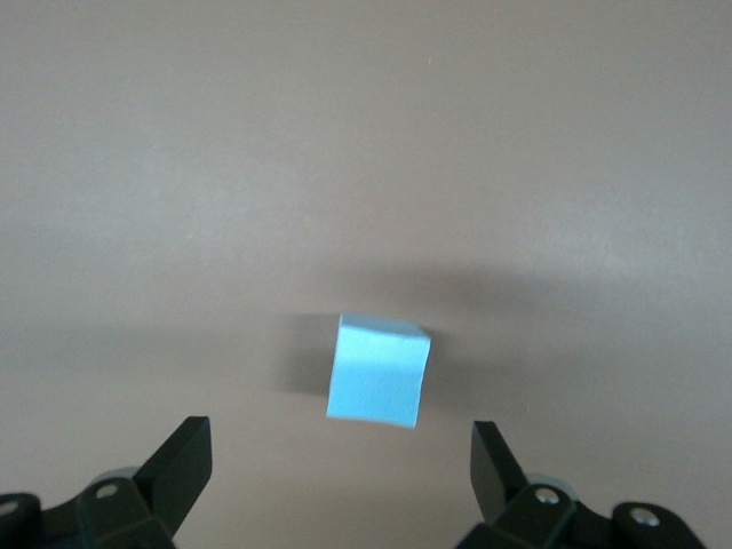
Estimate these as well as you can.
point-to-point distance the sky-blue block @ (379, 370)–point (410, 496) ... 13.4 centimetres
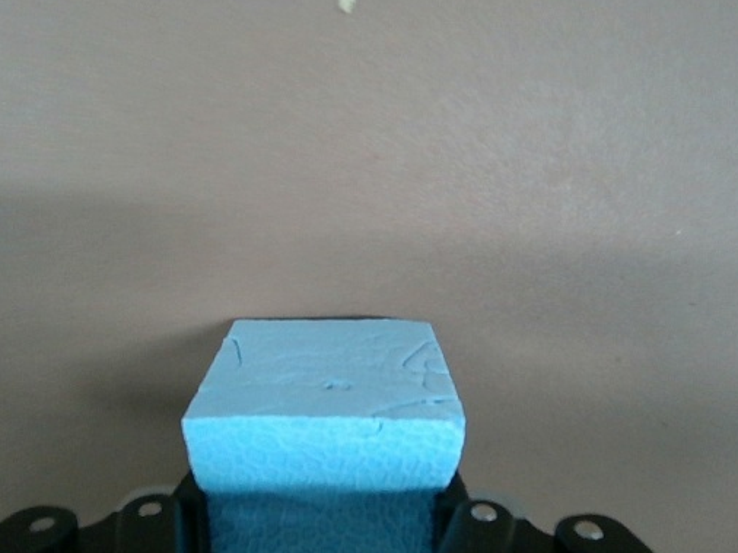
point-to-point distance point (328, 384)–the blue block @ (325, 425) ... 1.5 centimetres
